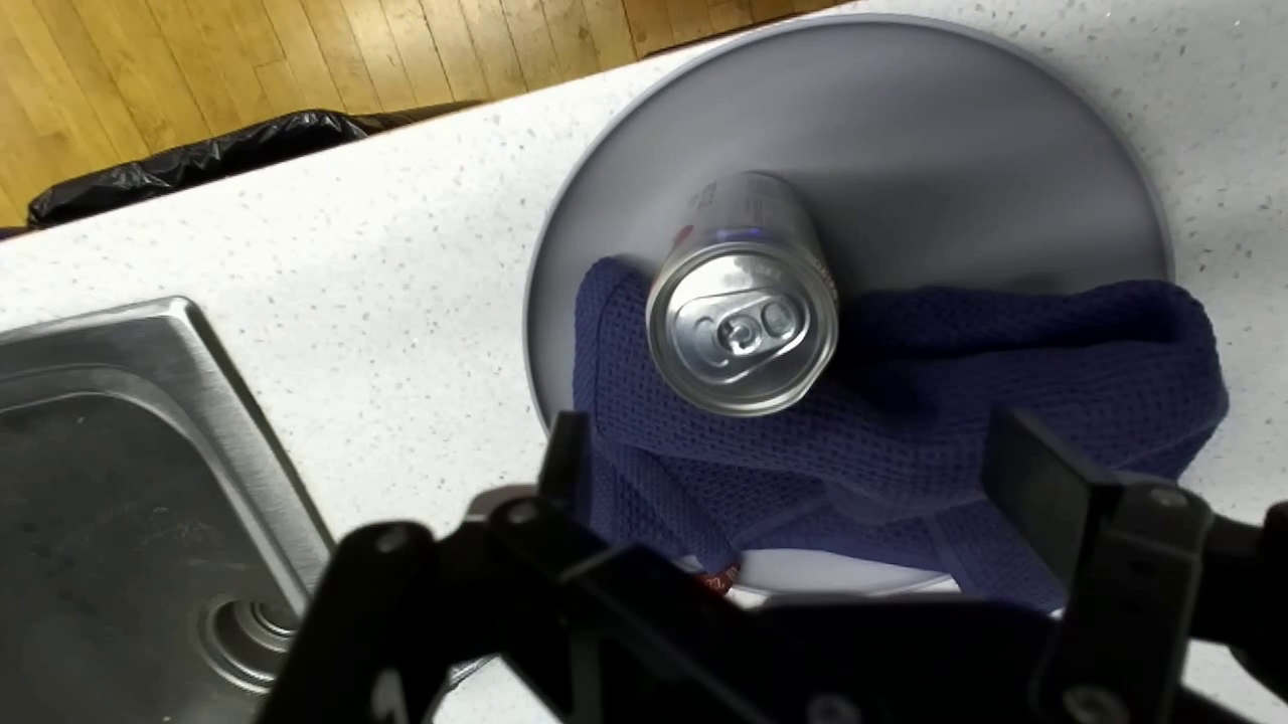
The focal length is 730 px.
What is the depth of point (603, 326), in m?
0.288
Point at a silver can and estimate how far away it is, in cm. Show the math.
Location: (745, 290)
Opposite edges: (665, 260), (836, 337)
Apparent span = √((836 - 665)² + (337 - 260)²) = 188 px
Physical span ≈ 5.3 cm
Distance = focal length × physical span / apparent span = 730 × 5.3 / 188 = 20.6 cm
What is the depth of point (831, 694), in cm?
7.0
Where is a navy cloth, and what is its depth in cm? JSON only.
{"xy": [842, 476], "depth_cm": 24.8}
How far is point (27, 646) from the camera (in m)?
0.643
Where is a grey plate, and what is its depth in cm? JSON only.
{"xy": [963, 174], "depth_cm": 28.6}
